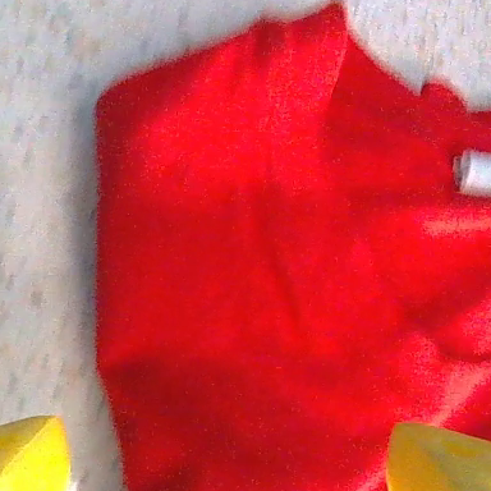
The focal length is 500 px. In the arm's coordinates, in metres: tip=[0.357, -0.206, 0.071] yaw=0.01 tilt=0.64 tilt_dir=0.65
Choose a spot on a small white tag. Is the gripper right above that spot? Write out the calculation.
Small white tag: pixel (483, 173)
Where the gripper would land: (135, 374)
Offset right in the picture ~ 0.124 m
Offset up in the picture ~ 0.058 m
Picture right, in the arm's axes = (cos(yaw), sin(yaw)) = (cos(0.01), sin(0.01)) = (1.000, 0.010)
Picture up, in the arm's axes = (-sin(yaw), cos(yaw)) = (-0.010, 1.000)
Move = offset right * picture right + offset up * picture up = 0.124 * (1.000, 0.010) + 0.058 * (-0.010, 1.000) = (0.123, 0.059) m
New position = tip + move = (0.357, -0.206) + (0.123, 0.059) = (0.480, -0.147) m
Distance to move = sqrt(0.123**2 + 0.059**2) = 0.136 m
Lined up (within 0.02 m)? 0.136 >= 0.02, so no
